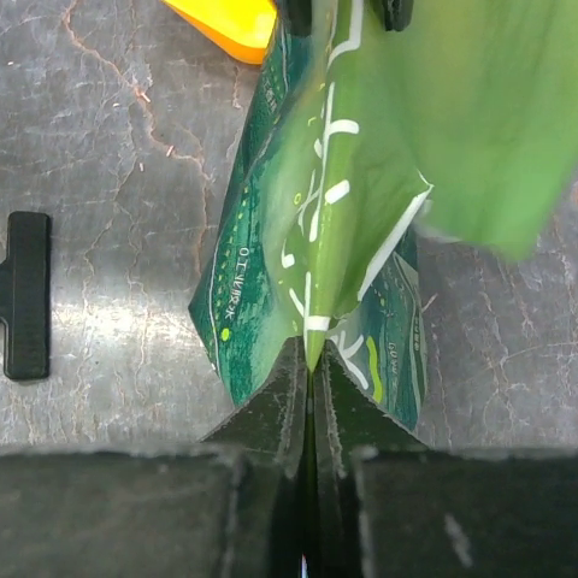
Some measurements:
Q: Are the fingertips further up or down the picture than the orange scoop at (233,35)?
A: In the picture, the fingertips appear further down.
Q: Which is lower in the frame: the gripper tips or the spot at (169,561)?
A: In the frame, the spot at (169,561) appears lower than the gripper tips.
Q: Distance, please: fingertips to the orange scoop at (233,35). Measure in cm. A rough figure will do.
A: 26cm from the fingertips.
